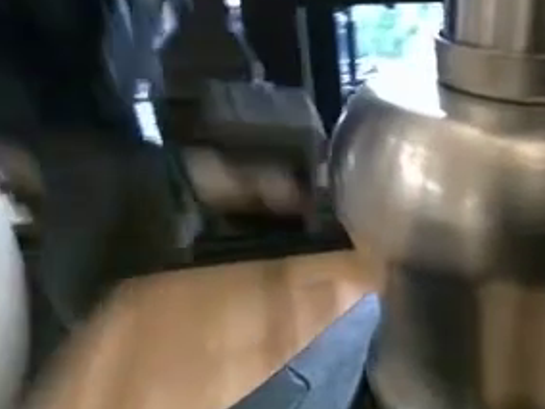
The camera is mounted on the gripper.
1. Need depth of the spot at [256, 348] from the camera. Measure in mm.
The camera is 450 millimeters from the spot at [256, 348].
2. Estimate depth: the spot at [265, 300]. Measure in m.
Somewhere near 0.505 meters.
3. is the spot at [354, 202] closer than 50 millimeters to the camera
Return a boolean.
false
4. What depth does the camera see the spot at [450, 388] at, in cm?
Roughly 6.3 centimeters from the viewpoint.
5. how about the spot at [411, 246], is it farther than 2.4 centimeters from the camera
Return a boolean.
true
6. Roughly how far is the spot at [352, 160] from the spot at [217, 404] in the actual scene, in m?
My estimate is 0.366 meters.
